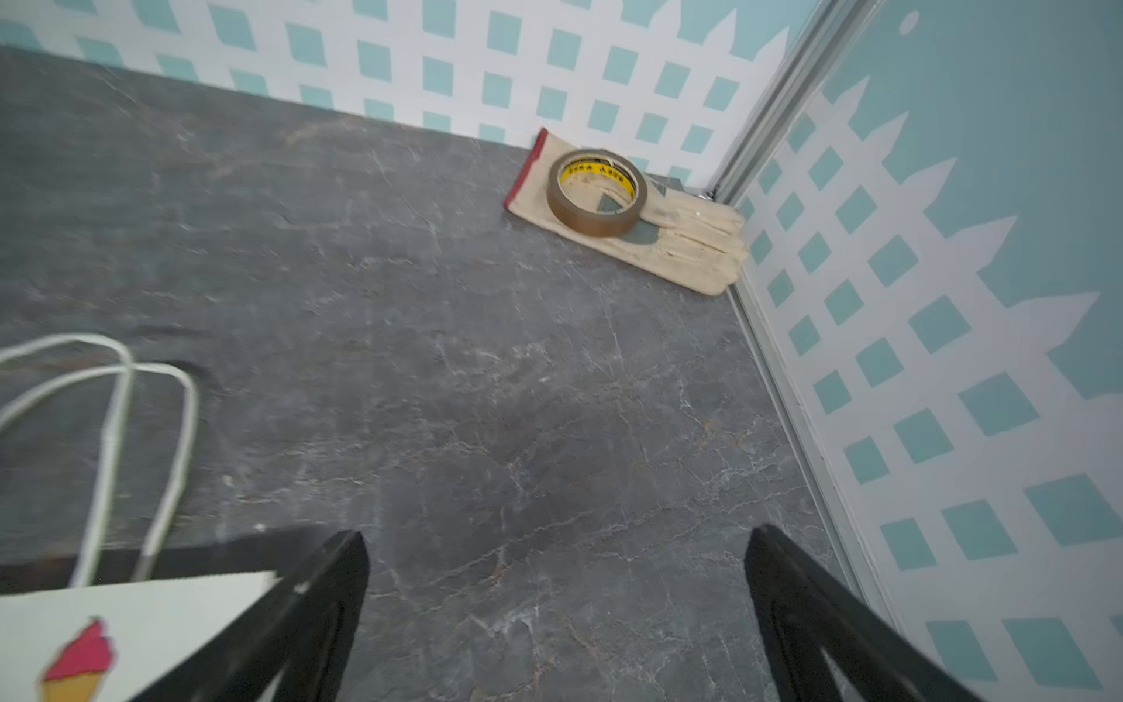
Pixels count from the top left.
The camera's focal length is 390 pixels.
Question: Is the tape roll at (586, 162) more than 20 cm wide, edge to edge?
A) No B) Yes
Answer: A

Question: The tape roll at (586, 162) — depth?
A) 9.9 cm B) 20.1 cm C) 41.1 cm
Answer: C

